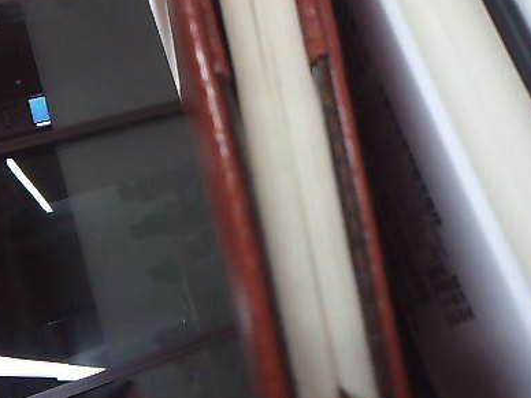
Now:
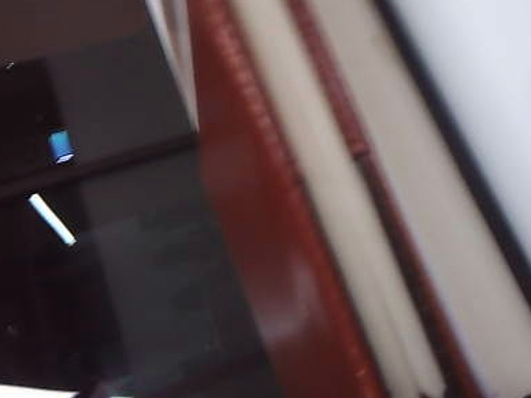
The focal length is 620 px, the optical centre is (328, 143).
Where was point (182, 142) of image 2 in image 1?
[165, 110]
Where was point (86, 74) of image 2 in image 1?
[67, 38]
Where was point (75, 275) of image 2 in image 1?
[51, 243]
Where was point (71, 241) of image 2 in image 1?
[48, 208]
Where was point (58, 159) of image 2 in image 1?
[35, 125]
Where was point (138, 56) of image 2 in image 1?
[122, 22]
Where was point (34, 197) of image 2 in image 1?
[10, 162]
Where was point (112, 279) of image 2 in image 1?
[89, 248]
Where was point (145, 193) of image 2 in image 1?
[125, 162]
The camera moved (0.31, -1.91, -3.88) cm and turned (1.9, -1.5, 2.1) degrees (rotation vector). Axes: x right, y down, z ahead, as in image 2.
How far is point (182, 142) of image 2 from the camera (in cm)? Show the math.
Same point in image 1: (165, 110)
Lens distortion: small
Corrected for the turn = (165, 110) rotated by (-1.9, 1.5, -2.1) degrees = (182, 136)
Parallax in y = 136 − 142 = -6 px, too small to triangulate
Estimated depth ≈ 311.8 cm
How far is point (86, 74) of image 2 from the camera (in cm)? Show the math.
Same point in image 1: (67, 38)
Lens distortion: small
Corrected for the turn = (67, 38) rotated by (-1.9, 1.5, -2.1) degrees = (84, 69)
Parallax in y = 69 − 74 = -5 px, too small to triangulate
Estimated depth ≈ 321.8 cm
